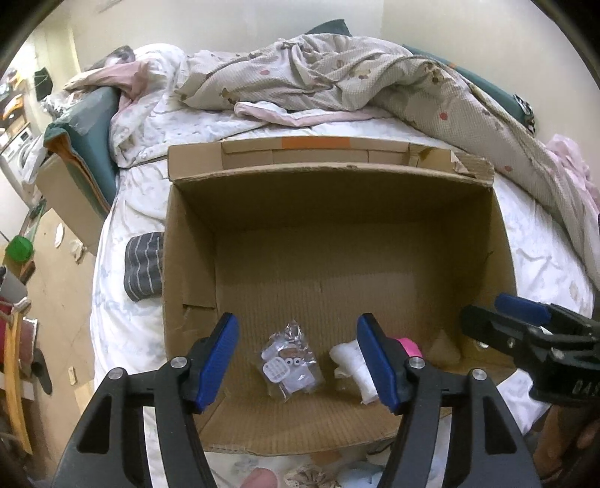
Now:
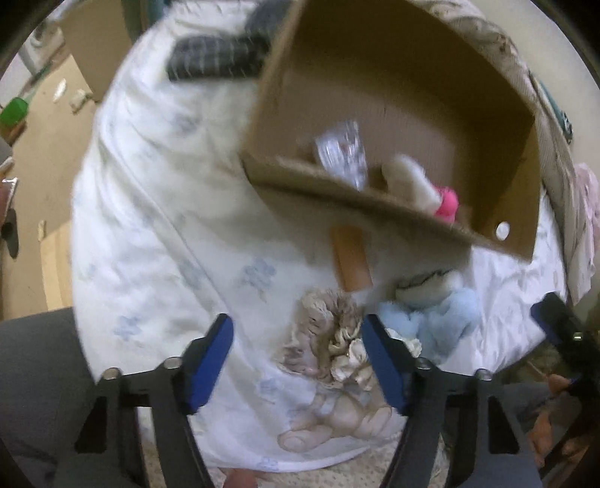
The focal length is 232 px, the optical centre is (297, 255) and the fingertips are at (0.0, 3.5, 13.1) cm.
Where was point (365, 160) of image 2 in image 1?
[311, 352]
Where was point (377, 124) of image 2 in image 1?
[317, 304]
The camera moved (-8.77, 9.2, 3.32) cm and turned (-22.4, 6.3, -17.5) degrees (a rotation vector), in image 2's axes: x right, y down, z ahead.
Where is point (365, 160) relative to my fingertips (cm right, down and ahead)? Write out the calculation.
Match in image 1: (311, 352)
Lens distortion: too large to triangulate
Estimated depth ~ 19.3 cm
Right of the camera ~ 6.2 cm
Down from the camera ~ -8.7 cm
Offset = (right, down, depth) - fingertips = (6.2, -8.7, 19.3) - (0.0, 3.5, 13.1) = (6.2, -12.2, 6.2) cm
Between the fingers? no
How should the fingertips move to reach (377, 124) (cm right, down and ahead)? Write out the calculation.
Match in image 1: (317, 304)
Lens distortion: too large to triangulate
Estimated depth ~ 19.1 cm
Right of the camera ~ 7.8 cm
Down from the camera ~ -12.8 cm
Offset = (right, down, depth) - fingertips = (7.8, -12.8, 19.1) - (0.0, 3.5, 13.1) = (7.8, -16.3, 6.0) cm
Between the fingers? no
